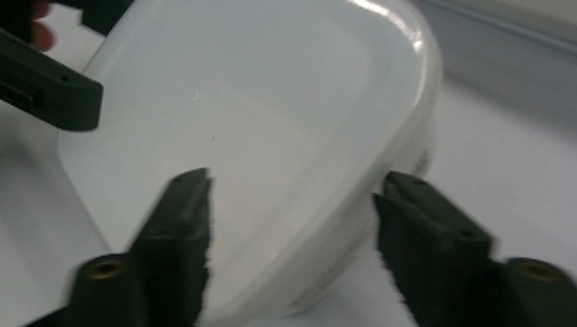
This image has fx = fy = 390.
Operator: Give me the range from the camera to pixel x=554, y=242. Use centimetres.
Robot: around 15 cm
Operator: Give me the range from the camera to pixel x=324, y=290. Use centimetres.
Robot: around 15 cm
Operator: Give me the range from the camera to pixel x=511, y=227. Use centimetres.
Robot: around 15 cm
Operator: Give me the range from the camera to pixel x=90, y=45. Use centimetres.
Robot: around 28 cm
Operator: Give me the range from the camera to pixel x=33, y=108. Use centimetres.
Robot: around 13 cm
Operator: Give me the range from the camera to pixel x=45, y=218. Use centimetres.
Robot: around 21 cm
